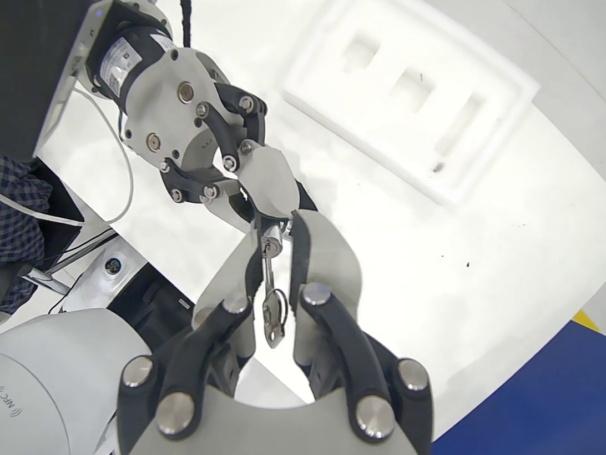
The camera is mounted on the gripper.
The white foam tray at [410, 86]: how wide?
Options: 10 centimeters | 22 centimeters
22 centimeters
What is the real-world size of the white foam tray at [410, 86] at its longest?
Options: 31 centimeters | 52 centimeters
31 centimeters
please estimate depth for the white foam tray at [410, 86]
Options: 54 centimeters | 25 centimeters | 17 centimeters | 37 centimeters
37 centimeters
